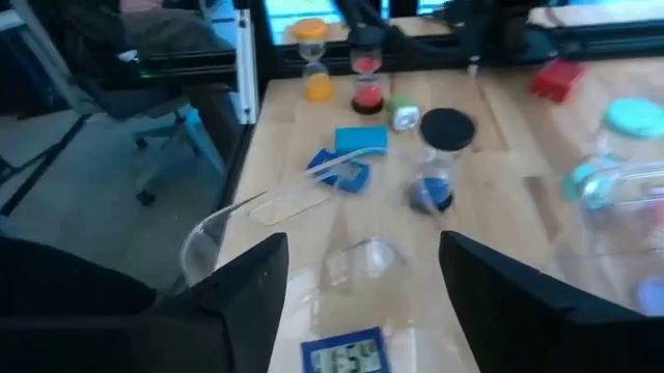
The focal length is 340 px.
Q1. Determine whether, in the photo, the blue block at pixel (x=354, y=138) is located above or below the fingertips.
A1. The blue block at pixel (x=354, y=138) appears above the fingertips in the photo.

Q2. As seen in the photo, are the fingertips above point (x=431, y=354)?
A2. Yes.

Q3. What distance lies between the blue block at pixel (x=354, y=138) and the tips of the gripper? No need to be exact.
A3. Close to 0.30 meters.

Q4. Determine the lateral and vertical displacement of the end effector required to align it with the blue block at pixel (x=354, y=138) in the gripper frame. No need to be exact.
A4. Move the gripper 0.01 meters to the right and 0.03 meters down.

